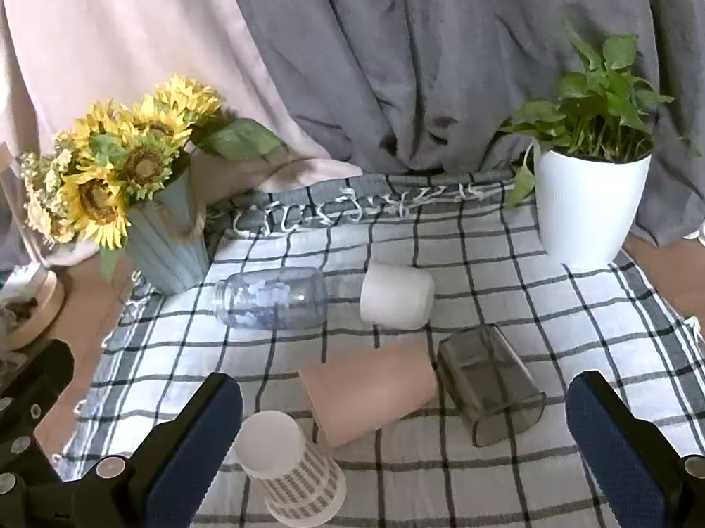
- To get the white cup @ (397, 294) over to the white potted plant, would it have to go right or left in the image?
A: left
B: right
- B
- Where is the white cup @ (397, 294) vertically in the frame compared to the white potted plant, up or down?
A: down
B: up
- A
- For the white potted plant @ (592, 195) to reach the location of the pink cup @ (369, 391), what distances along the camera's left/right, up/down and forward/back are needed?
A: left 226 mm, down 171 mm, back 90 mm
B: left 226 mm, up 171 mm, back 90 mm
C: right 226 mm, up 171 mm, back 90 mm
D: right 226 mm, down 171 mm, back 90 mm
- A
